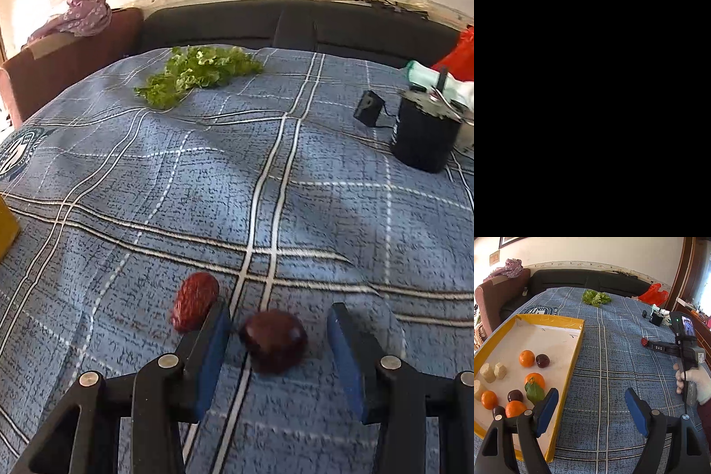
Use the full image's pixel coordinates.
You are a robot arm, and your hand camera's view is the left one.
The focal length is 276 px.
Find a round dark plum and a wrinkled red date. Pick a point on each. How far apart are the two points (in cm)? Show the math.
Round dark plum: pixel (273, 341), depth ≈ 10.3 cm
Wrinkled red date: pixel (194, 300), depth ≈ 11.4 cm
Difference across the image ≈ 3.7 cm
Depth difference = 11.4 − 10.3 = 1.1 cm
Straight-line distance = √(difference across the image² + depth difference²) = √(3.7² + 1.1²) = 3.9 cm
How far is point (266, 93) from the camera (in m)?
0.29
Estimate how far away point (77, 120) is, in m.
0.28
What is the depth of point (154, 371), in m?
0.07
